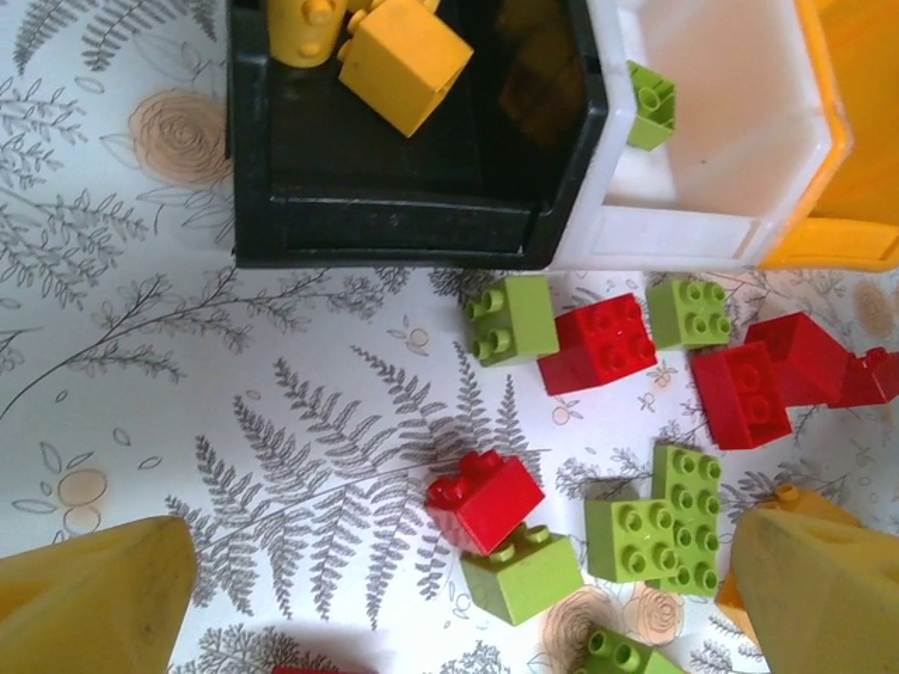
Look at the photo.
Q: Using the small red plastic brick at (738, 386) as the anchor, say whether the green lego at (531, 572) is right or left of it in the image.
A: left
Q: In the image, is the small red plastic brick at (738, 386) up or down from the green lego at (531, 572)?
A: up
Q: Ignoring left and right, is the green lego at (531, 572) up or down from the red lego at (604, 340) in the picture?
A: down
